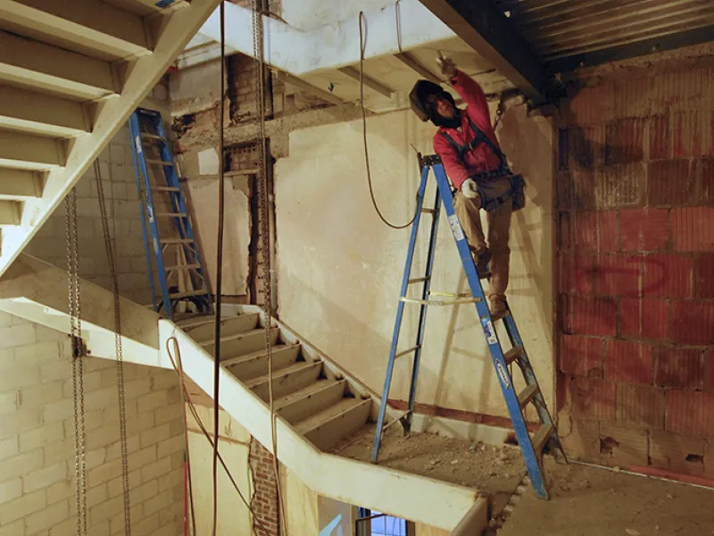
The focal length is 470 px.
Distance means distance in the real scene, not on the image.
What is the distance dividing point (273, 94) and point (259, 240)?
4.14 feet

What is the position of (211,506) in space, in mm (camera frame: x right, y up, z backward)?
(-1398, -2278, -4480)

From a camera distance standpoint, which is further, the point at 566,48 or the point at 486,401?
the point at 486,401

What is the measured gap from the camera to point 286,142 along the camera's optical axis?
3887mm

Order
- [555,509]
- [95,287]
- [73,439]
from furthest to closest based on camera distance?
[73,439]
[95,287]
[555,509]

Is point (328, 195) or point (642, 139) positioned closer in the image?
point (642, 139)

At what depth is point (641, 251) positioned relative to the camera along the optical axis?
8.62 feet

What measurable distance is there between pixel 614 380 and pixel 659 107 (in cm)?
155

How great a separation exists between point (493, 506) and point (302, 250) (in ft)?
7.65

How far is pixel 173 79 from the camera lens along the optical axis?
4629 mm

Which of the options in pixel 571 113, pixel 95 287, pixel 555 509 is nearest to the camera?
pixel 555 509

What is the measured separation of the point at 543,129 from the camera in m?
2.84

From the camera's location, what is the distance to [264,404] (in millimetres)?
3055

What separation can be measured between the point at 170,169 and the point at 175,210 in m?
0.41

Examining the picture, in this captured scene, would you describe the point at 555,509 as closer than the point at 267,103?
Yes

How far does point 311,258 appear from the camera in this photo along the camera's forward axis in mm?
3820

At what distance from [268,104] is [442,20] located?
96.2 inches

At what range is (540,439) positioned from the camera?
2.47 meters

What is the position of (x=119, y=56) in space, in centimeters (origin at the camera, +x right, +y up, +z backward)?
(-105, 93, -207)

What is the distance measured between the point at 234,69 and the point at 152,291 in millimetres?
2117

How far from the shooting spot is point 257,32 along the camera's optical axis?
2771 millimetres

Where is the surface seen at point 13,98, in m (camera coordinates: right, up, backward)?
(-1.49, 0.74, -2.04)

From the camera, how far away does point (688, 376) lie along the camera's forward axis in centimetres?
255
